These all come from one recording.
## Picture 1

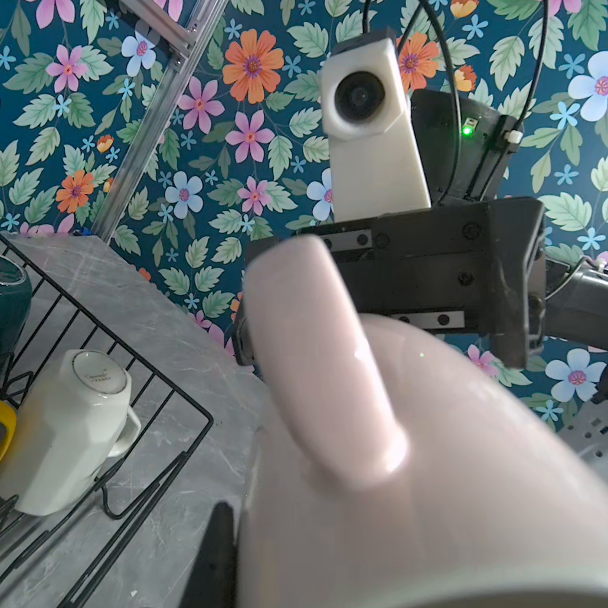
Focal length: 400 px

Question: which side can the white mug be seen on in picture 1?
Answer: Left.

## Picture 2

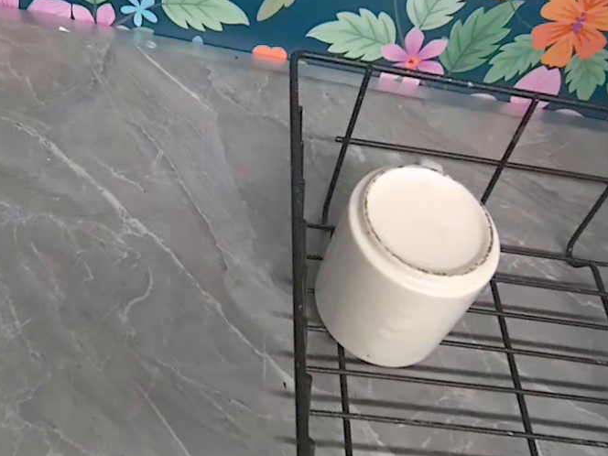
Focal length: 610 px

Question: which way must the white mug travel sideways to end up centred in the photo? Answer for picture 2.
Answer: Left.

